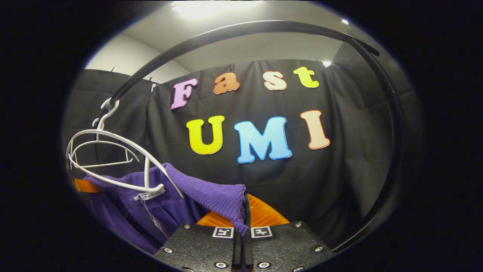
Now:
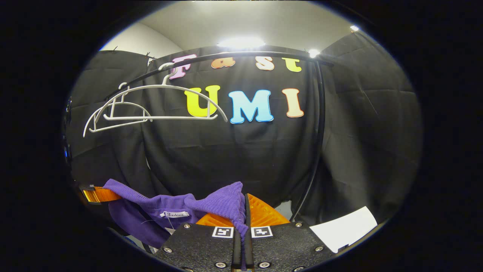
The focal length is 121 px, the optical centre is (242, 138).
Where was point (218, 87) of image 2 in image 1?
[222, 117]
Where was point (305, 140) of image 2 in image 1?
[333, 175]
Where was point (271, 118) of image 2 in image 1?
[288, 153]
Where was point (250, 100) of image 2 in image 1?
[261, 133]
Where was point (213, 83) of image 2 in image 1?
[216, 113]
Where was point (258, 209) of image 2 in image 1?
on the gripper
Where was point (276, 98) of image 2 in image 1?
[294, 126]
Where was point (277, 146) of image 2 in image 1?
[298, 187]
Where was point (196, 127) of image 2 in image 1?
[200, 167]
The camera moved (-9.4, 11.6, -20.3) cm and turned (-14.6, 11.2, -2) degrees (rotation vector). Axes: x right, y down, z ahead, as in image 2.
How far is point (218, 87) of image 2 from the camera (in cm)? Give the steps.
In image 1: (222, 117)
Lens distortion: too large to triangulate
Estimated depth ≈ 100.6 cm
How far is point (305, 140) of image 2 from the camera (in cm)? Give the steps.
In image 1: (333, 175)
Lens distortion: too large to triangulate
Estimated depth ≈ 106.2 cm
